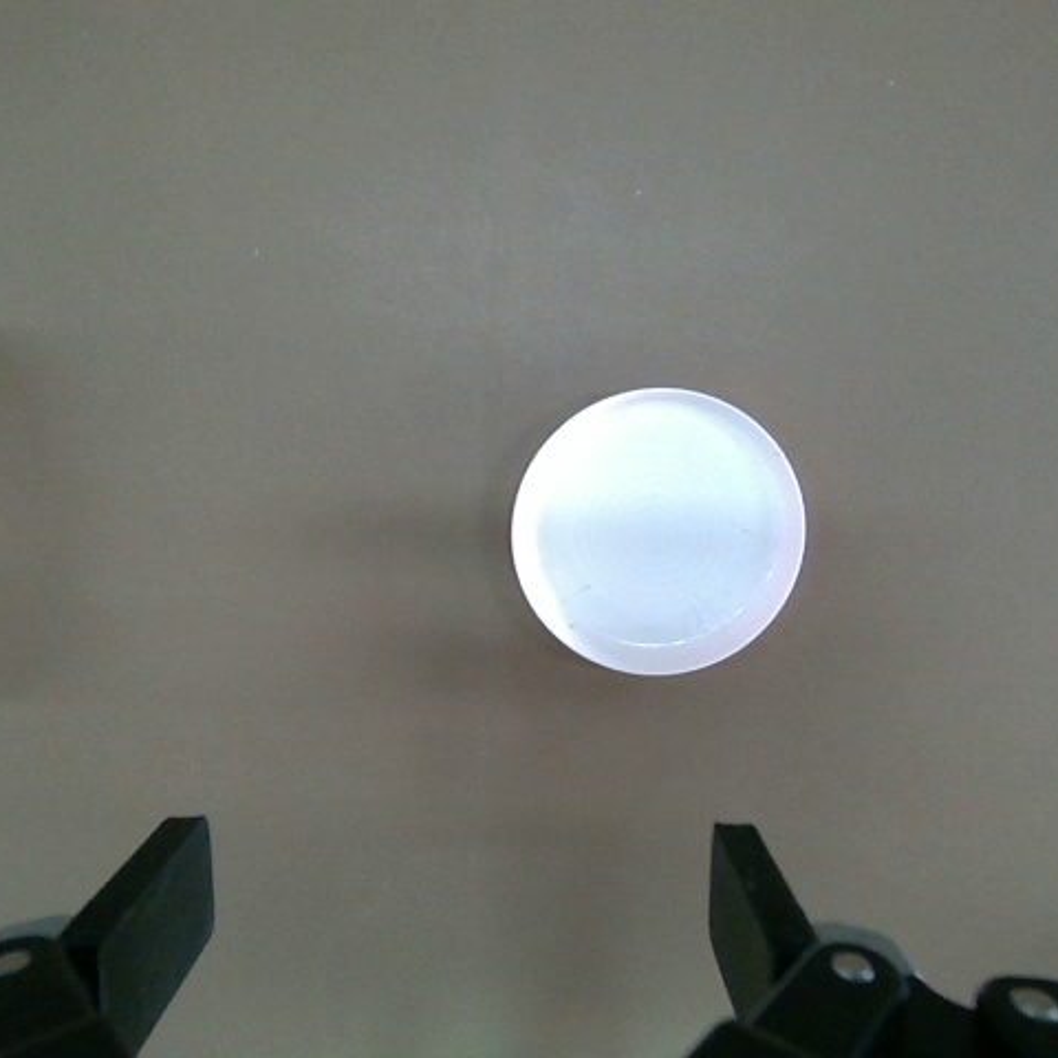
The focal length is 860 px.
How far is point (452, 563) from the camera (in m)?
0.57
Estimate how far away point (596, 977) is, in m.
0.62
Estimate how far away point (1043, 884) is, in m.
0.59
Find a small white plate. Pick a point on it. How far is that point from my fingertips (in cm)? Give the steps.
Where the fingertips would meet: pixel (469, 843), depth ~ 16.4 cm
Small white plate: pixel (660, 505), depth ~ 55.3 cm
Forward = object depth - fingertip depth = 55.3 - 16.4 = 38.9 cm
Right of the fingertips ~ 9.8 cm
Down from the fingertips ~ -7.7 cm
Straight-line distance = sqrt(forward**2 + right**2 + down**2) = sqrt(38.9**2 + 9.8**2 + (-7.7)**2) = 40.8 cm
